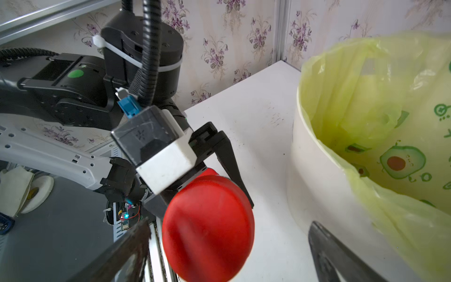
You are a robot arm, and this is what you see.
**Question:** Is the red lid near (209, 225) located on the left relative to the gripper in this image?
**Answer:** yes

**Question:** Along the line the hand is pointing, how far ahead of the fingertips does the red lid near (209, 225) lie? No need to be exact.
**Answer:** ~1 centimetre

